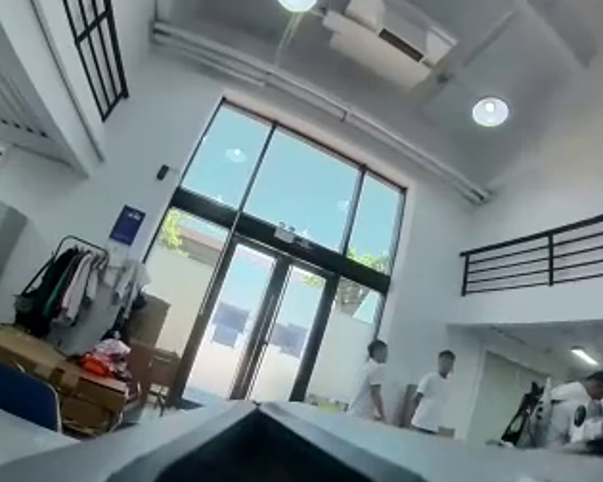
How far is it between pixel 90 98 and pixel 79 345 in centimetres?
246.8

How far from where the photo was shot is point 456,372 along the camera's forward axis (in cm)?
424.5

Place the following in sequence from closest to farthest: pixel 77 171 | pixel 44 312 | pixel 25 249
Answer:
pixel 44 312 < pixel 25 249 < pixel 77 171

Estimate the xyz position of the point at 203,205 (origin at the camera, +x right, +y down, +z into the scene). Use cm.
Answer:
(-122.2, -46.1, 351.3)

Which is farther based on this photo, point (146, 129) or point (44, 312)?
point (146, 129)

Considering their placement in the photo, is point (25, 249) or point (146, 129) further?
point (146, 129)

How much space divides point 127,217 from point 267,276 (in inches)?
73.72

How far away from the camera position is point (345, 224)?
4321 mm

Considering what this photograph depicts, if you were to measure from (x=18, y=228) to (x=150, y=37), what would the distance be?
310.5 centimetres

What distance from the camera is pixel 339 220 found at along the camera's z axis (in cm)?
429.8

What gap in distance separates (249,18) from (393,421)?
6225 mm

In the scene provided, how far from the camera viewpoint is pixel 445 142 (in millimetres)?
4960

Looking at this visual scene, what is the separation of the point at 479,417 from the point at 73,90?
23.131ft

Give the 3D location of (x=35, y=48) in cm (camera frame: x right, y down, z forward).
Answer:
(-171.5, -136.4, 126.3)

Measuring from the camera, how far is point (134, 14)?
8.597ft

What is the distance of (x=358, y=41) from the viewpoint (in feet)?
10.864

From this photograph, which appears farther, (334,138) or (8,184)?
(334,138)

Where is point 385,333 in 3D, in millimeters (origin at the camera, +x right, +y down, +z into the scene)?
(1194, 1274, 3929)

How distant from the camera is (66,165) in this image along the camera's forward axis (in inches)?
106.92

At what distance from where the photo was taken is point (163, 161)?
127.39 inches

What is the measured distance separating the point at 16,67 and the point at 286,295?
3.587 metres

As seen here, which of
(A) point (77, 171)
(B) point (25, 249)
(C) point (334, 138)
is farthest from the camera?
(C) point (334, 138)

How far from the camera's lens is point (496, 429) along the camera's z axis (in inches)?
172.76
